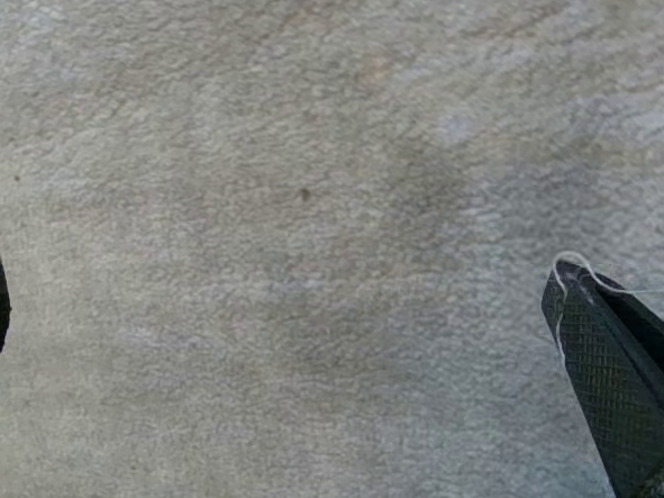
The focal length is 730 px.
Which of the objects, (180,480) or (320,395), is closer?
(320,395)

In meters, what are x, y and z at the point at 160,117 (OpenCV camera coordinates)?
(-0.075, -0.057, 0.318)

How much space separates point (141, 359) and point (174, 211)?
0.287 feet

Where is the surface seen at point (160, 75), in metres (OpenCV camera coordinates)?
(-0.074, -0.073, 0.312)

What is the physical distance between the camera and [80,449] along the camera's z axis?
412 mm

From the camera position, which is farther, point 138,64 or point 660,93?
point 138,64

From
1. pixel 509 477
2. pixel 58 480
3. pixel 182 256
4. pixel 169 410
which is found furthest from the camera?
pixel 58 480

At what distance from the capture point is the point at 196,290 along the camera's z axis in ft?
1.112

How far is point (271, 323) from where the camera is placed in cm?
32.8

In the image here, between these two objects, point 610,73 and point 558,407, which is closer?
point 610,73

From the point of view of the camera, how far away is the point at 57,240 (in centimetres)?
36.6

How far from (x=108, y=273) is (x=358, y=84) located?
16.1 centimetres

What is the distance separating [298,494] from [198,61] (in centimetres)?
20.5

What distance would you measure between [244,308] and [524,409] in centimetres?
12.5

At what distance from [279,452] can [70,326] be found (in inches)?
5.29

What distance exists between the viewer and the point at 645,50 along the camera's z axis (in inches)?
9.54

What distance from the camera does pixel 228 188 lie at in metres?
0.315

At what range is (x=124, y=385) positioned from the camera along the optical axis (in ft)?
1.244

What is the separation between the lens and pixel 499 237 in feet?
0.904

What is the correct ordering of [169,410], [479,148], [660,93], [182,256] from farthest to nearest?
[169,410]
[182,256]
[479,148]
[660,93]

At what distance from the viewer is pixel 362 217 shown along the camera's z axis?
295mm

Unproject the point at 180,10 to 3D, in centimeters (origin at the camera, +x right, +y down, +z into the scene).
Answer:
(-6.2, -9.5, 29.8)
